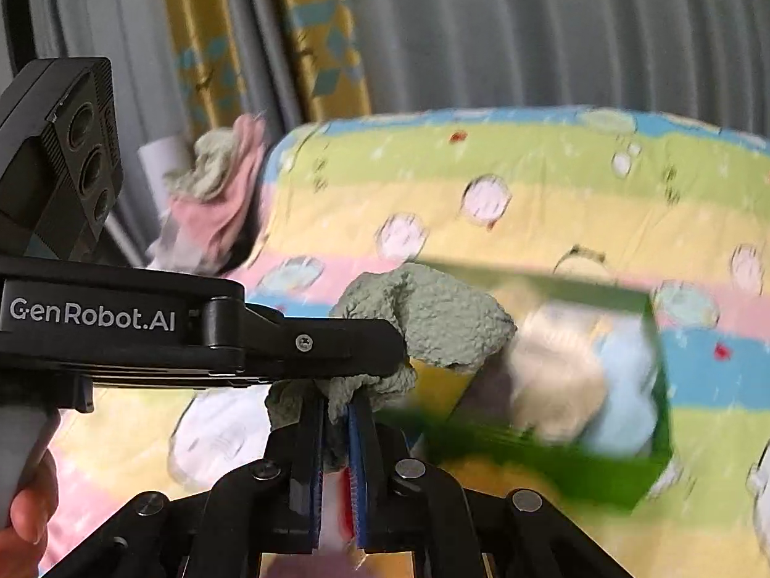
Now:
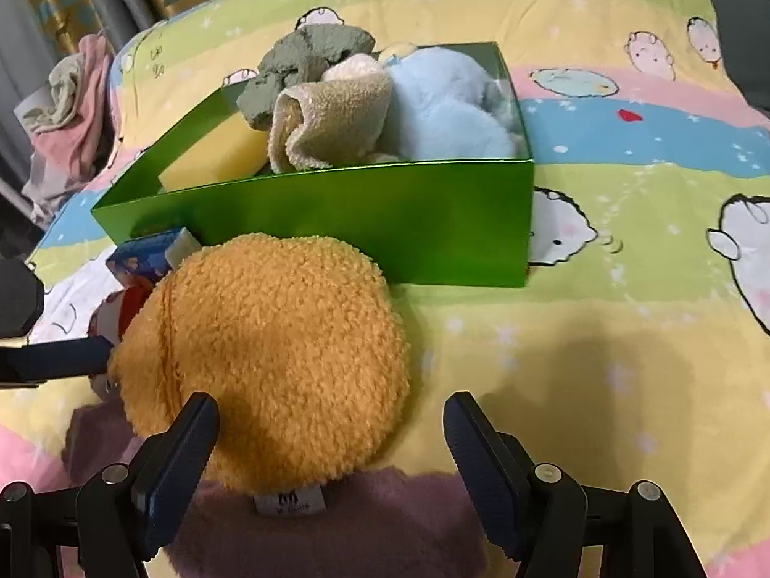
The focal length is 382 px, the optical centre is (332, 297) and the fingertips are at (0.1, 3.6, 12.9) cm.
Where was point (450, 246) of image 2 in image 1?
[602, 486]
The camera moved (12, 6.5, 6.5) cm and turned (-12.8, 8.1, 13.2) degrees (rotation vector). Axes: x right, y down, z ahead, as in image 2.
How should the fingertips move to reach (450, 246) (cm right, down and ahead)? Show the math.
Match in image 1: (602, 486)
Lens distortion: too large to triangulate
Estimated depth: about 16.4 cm
Right of the camera: about 5.3 cm
Down from the camera: about -2.3 cm
Offset = (right, down, depth) - fingertips = (5.3, -2.3, 16.4) - (0.1, 3.6, 12.9) = (5.2, -5.9, 3.5) cm
Would the fingertips close on that exact spot? no
